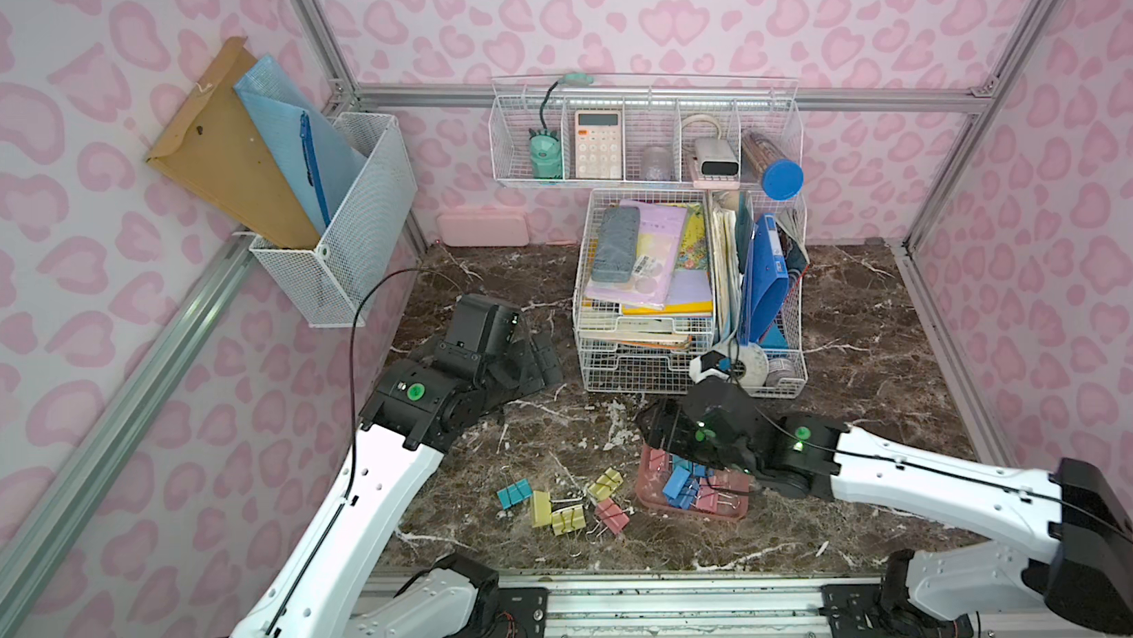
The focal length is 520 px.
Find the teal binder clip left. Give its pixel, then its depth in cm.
(515, 495), 85.0 cm
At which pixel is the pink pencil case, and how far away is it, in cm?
(452, 229), 120.3 cm
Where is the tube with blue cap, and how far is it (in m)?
(782, 178), 0.848 m
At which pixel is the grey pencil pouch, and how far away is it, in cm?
(618, 238), 89.6 cm
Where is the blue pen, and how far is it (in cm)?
(313, 167), 68.2 cm
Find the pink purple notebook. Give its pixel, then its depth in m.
(662, 227), 0.953 m
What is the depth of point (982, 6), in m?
0.866
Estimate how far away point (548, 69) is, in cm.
95.0
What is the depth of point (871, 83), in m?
0.971
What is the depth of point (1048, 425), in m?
0.876
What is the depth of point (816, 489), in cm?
53.3
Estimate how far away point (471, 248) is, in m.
1.241
